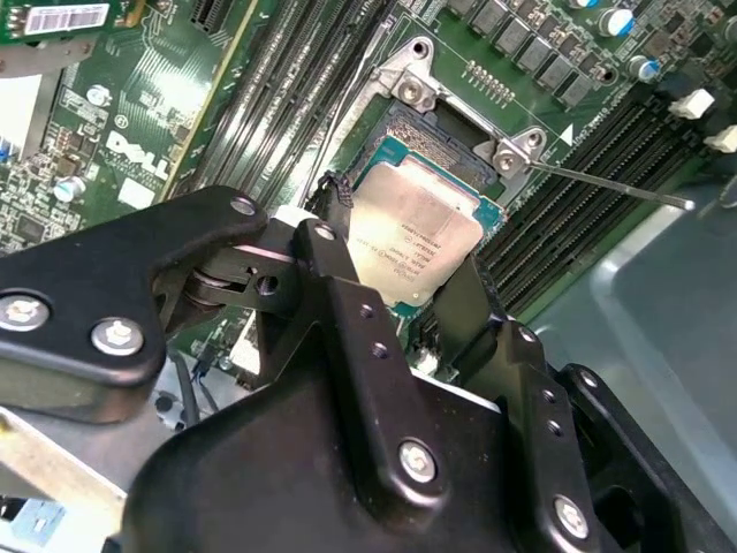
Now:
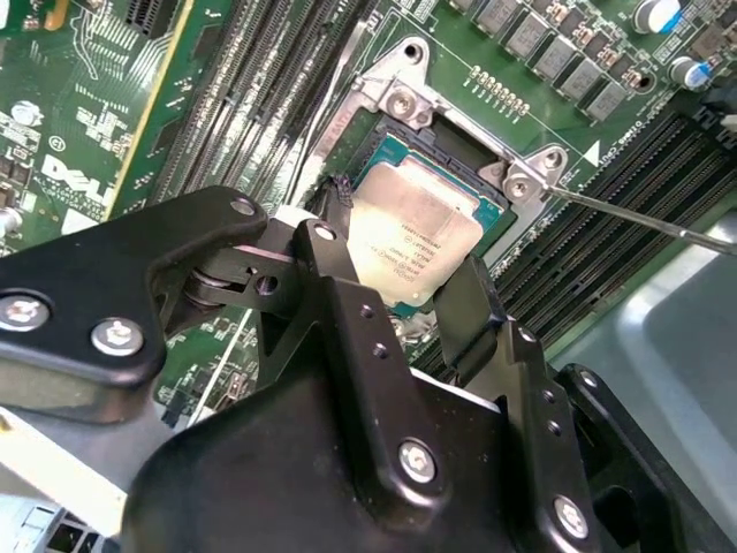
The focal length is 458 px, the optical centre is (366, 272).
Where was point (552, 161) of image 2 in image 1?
[534, 141]
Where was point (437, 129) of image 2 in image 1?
[439, 112]
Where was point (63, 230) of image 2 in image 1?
[119, 198]
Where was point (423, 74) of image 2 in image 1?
[428, 67]
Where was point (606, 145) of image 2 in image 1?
[578, 128]
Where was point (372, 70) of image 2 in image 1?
[387, 63]
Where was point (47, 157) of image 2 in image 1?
[112, 133]
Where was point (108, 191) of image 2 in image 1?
[161, 163]
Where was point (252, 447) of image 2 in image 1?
on the gripper
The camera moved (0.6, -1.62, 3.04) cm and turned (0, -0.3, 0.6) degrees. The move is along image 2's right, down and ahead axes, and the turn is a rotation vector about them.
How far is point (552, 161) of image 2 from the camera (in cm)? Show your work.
Same point in image 1: (534, 141)
Lens distortion: small
Corrected for the turn = (534, 141) rotated by (0, 0.3, -0.6) degrees = (535, 139)
Shift in y = 139 − 161 = -22 px
Pixels from centre = 139 − 272 = -133 px
Depth = (focal length × move down − pixels from centre × move ahead) / shift = (458 × (-1.62) − (-133) × 3.04) / (-22) = (-741.96 − (-404.32)) / (-22) = -337.64 / (-22) = 15.3 cm
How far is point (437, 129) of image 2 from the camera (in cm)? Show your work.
Same point in image 1: (439, 112)
Lens distortion: small
Corrected for the turn = (439, 112) rotated by (0, 0.3, -0.6) degrees = (440, 111)
Shift in y = 111 − 129 = -18 px
Pixels from centre = 111 − 272 = -161 px
Depth = (focal length × move down − pixels from centre × move ahead) / shift = (458 × (-1.62) − (-161) × 3.04) / (-18) = (-741.96 − (-489.44)) / (-18) = -252.52 / (-18) = 14.0 cm
